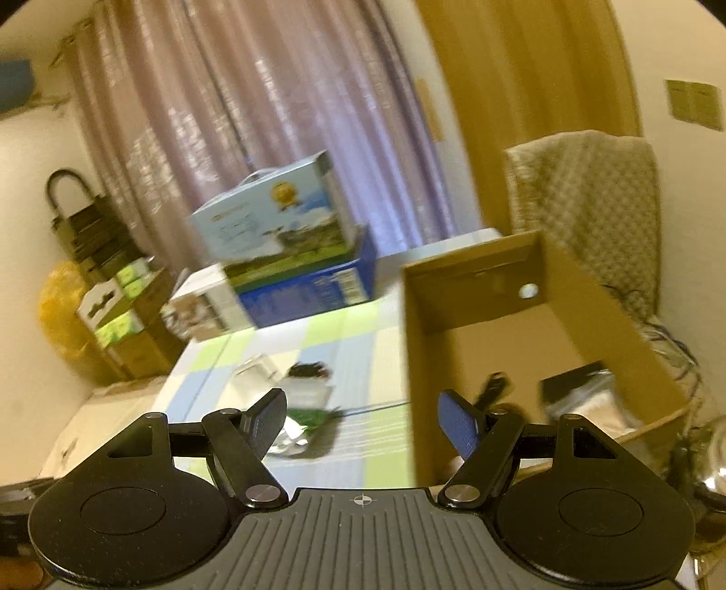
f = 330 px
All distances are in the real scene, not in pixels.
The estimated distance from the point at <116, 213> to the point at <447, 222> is 2.0m.
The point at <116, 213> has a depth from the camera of 1.7m.
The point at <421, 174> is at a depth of 1.4m.
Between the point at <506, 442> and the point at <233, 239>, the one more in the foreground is the point at <506, 442>.
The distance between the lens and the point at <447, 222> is 1.5m.
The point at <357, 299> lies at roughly 0.7m from the camera.
